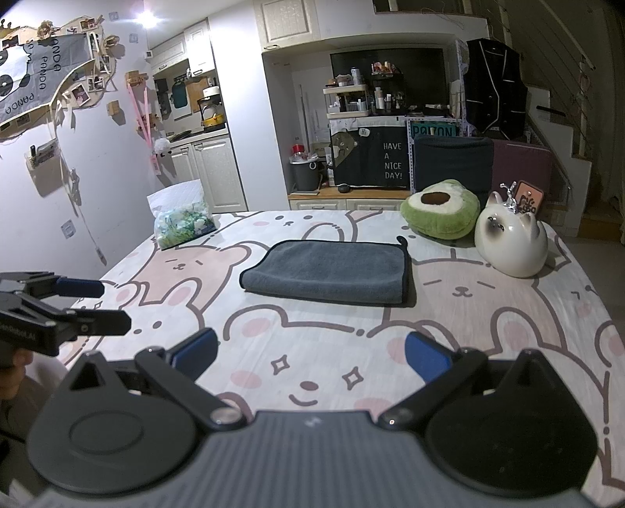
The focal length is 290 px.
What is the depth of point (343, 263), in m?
0.554
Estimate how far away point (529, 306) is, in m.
0.381
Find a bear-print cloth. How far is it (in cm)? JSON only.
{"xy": [293, 355], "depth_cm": 39.9}
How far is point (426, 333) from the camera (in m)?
0.389
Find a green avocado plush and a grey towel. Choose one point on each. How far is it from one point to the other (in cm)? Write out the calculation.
Green avocado plush: at (445, 210), depth ≈ 53.5 cm
Grey towel: at (341, 272), depth ≈ 52.8 cm
Offset in the image plane ≈ 24.7 cm
Depth offset = 53.5 - 52.8 = 0.7 cm
Distance = √(offset in the image plane² + depth offset²) = √(24.7² + 0.7²) = 24.7 cm
